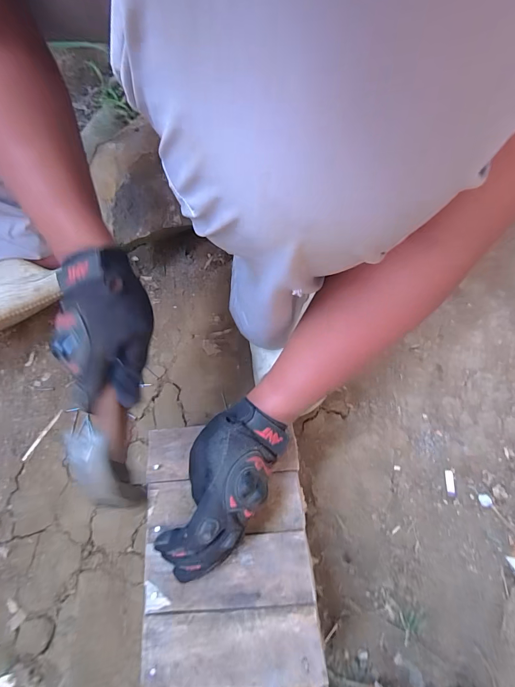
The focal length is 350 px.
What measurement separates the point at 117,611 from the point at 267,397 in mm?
328

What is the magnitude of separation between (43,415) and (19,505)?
12.1 cm

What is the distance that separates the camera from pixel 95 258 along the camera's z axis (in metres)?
0.306

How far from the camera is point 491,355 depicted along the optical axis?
1.710 ft

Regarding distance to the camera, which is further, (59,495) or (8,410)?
(8,410)

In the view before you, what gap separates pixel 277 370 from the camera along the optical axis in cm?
34.6

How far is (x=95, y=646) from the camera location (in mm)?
400

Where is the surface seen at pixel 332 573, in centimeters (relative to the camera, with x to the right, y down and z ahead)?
(9.0, 28.0, 43.2)

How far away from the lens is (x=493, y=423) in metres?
0.494

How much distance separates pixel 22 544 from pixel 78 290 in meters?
0.364

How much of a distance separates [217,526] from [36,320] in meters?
0.475

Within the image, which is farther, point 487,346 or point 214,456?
point 487,346

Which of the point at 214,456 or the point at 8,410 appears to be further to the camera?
the point at 8,410

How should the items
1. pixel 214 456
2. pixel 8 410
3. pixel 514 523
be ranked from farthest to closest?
pixel 8 410 > pixel 514 523 > pixel 214 456

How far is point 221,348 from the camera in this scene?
0.547 meters

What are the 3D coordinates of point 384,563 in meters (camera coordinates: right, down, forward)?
(0.154, 0.269, 0.438)

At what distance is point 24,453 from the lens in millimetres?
482

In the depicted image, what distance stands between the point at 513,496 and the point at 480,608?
0.139m

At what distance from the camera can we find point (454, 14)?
99mm

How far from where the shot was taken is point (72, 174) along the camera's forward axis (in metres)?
0.315

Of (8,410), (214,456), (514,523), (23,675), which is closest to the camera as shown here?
(214,456)

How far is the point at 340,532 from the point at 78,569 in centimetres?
33.2

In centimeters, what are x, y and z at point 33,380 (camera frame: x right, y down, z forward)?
(-35.0, 5.7, 52.5)
